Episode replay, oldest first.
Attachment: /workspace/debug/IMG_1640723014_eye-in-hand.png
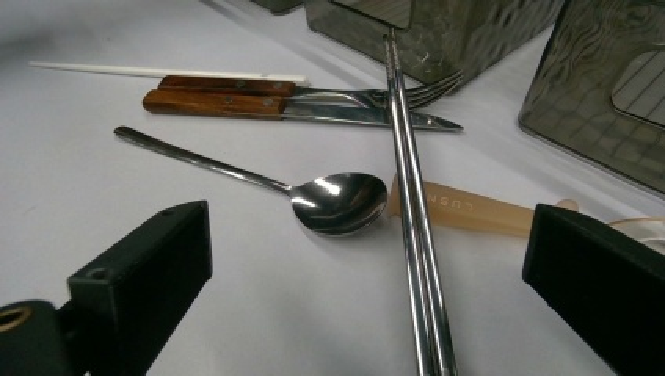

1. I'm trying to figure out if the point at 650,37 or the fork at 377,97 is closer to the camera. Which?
point at 650,37
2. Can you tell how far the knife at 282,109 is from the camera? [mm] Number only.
212
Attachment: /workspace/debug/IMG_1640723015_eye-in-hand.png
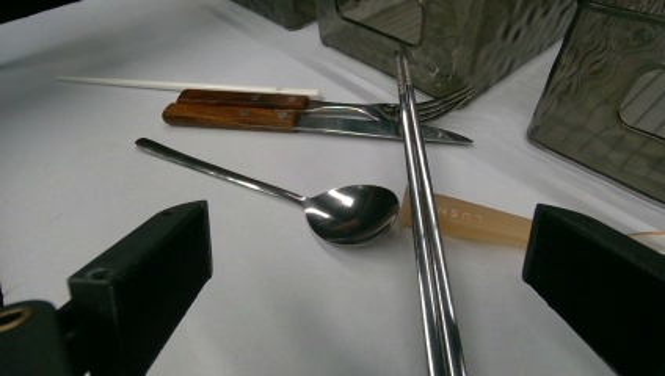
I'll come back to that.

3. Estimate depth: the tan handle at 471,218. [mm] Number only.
153
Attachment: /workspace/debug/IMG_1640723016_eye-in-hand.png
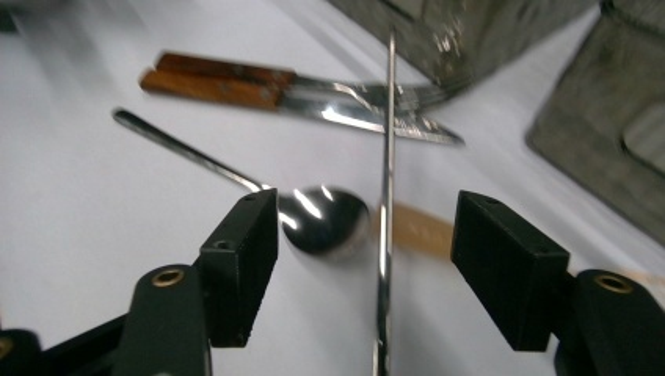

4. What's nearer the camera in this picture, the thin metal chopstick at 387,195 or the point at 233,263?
point at 233,263
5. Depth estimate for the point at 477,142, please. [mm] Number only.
184
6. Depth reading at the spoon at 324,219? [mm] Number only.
151
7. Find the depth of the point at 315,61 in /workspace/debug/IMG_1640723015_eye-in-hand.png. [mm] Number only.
280
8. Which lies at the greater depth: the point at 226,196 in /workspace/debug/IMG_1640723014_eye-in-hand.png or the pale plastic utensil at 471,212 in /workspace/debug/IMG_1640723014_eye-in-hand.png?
point at 226,196 in /workspace/debug/IMG_1640723014_eye-in-hand.png
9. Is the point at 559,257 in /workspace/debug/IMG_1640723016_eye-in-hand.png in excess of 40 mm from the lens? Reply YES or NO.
YES
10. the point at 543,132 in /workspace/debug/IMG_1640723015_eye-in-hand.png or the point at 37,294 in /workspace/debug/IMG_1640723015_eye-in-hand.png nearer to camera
point at 37,294 in /workspace/debug/IMG_1640723015_eye-in-hand.png
